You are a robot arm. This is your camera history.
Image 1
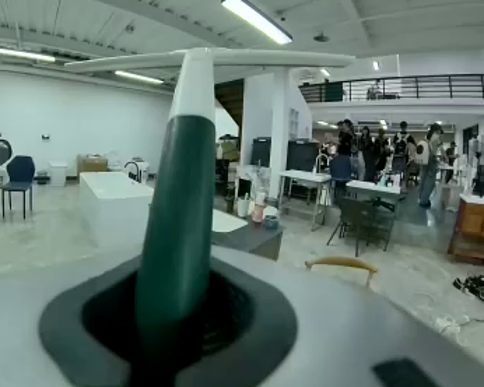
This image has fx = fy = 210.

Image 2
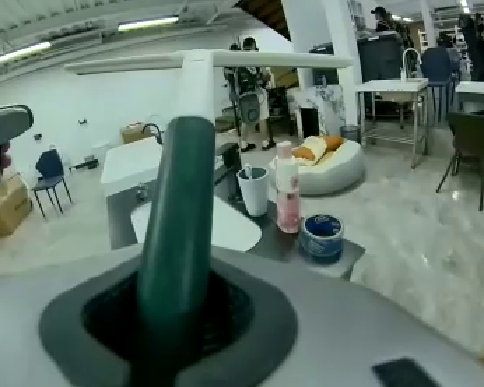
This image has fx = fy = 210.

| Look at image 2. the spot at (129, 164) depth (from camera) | 191 cm |
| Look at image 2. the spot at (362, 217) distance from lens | 171 cm |
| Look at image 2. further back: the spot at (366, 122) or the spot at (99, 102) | the spot at (99, 102) |
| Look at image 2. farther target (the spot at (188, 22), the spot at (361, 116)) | the spot at (188, 22) |
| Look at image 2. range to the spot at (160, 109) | 444 cm |
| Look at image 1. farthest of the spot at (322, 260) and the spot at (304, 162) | the spot at (304, 162) |
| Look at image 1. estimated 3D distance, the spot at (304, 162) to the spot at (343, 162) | 71 cm |
